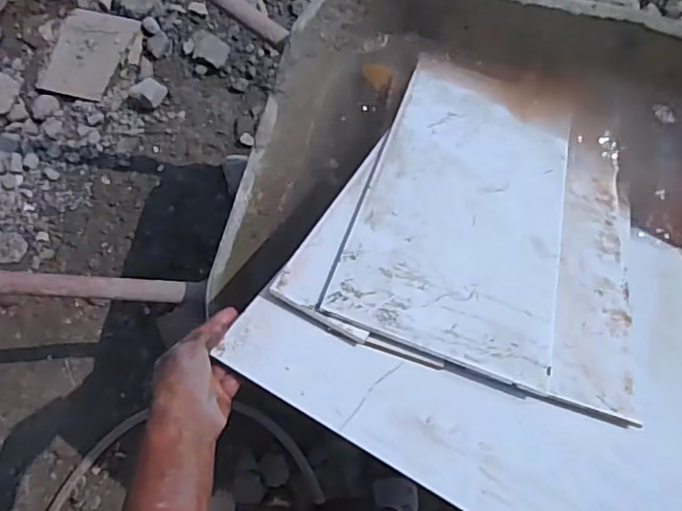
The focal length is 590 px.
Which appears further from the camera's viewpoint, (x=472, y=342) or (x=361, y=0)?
(x=361, y=0)

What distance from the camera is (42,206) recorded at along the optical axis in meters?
1.318

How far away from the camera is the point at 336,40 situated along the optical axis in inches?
32.80

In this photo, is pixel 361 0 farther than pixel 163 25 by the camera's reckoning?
No

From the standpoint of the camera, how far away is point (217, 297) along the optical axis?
799 mm

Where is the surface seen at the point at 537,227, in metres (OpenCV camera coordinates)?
(0.233, -0.033, 0.706)

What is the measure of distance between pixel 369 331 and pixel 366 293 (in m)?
0.040

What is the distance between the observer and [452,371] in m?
0.581

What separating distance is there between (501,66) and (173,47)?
2.672ft

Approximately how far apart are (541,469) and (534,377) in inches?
3.29

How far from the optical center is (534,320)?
24.10 inches

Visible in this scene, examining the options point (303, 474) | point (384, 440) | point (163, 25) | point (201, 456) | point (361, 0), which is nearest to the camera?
point (201, 456)

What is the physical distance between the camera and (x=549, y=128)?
84.5 centimetres

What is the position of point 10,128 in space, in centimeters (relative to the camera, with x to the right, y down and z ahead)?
(-78.7, -30.2, 137.3)

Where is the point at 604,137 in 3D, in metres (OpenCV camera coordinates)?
(0.367, -0.165, 0.834)

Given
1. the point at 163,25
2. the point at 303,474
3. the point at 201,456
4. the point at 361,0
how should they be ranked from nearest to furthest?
1. the point at 201,456
2. the point at 361,0
3. the point at 303,474
4. the point at 163,25

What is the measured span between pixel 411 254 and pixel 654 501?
320 millimetres

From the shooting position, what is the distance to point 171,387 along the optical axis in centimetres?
48.7

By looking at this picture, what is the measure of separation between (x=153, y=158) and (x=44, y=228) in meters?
0.303

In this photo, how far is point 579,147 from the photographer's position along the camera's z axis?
822mm

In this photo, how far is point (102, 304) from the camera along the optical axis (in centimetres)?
130.1

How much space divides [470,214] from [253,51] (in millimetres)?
837
